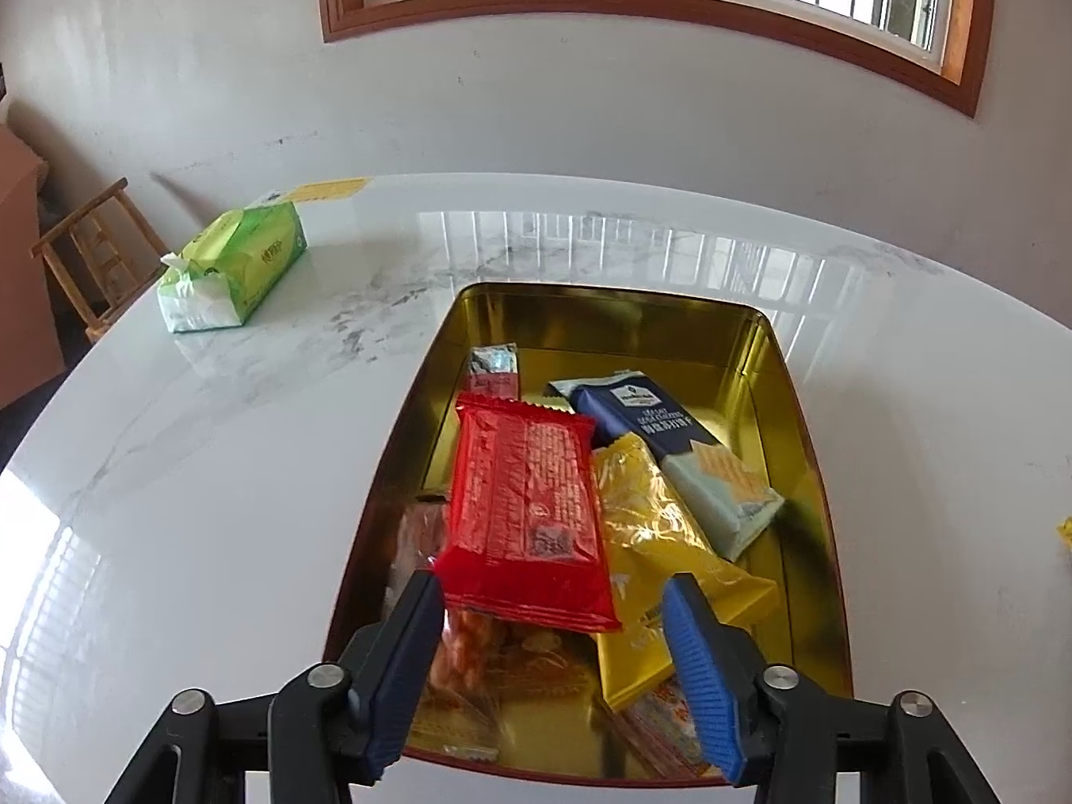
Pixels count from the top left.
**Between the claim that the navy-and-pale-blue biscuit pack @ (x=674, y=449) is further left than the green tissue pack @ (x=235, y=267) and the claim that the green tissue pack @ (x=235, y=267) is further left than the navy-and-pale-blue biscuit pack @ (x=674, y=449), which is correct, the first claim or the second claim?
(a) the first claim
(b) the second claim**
b

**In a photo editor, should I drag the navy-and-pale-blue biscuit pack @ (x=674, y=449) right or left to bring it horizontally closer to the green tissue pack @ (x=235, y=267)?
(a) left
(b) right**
a

